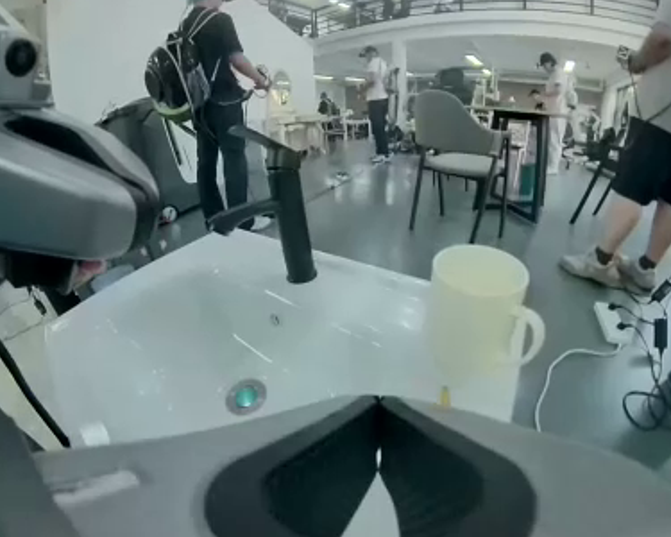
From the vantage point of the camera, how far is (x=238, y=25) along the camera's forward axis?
309.2 centimetres

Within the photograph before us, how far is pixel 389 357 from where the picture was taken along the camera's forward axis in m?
0.277

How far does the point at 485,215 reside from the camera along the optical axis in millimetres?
1773

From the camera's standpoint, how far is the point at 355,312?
331 millimetres

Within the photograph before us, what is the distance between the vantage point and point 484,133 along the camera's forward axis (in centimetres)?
99.0

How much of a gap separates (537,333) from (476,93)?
1852 mm

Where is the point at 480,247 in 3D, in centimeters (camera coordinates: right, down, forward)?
(13.5, -1.9, 22.8)

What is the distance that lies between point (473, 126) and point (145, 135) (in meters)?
2.334

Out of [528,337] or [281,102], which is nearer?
[528,337]

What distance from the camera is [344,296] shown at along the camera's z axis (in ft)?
1.163

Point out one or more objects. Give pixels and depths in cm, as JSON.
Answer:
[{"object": "black faucet", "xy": [285, 224], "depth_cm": 34.4}, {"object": "drain", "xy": [246, 396], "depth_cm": 36.1}, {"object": "cream cup", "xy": [480, 323], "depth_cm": 18.7}, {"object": "white sink", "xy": [165, 323], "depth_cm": 40.7}]

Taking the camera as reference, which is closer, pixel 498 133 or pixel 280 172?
pixel 280 172

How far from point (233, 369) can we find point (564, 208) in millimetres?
2652

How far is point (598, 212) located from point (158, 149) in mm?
3825

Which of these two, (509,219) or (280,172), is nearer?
(280,172)

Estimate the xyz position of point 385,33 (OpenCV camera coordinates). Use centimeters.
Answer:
(84.3, -488.4, 441.5)

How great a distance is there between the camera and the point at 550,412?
55.7cm

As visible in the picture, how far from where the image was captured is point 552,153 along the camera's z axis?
2679 millimetres
